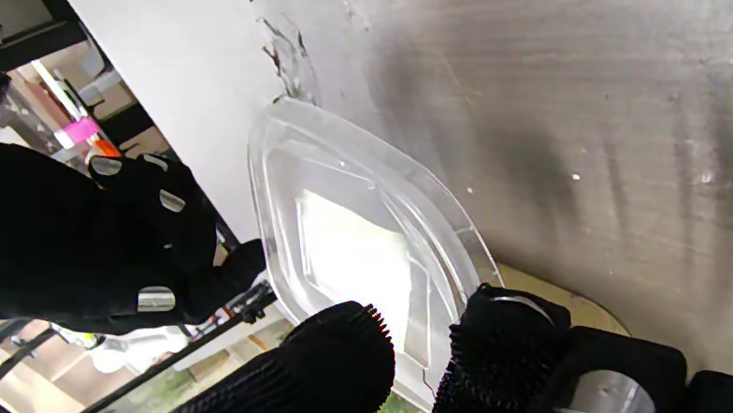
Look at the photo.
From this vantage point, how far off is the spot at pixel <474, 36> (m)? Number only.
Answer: 0.184
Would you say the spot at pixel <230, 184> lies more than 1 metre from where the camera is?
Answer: no
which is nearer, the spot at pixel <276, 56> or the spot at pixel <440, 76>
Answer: spot at pixel <440, 76>
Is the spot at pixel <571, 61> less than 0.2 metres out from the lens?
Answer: yes
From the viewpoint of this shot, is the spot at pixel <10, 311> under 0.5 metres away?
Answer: yes
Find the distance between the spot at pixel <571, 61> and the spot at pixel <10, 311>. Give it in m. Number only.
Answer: 0.236
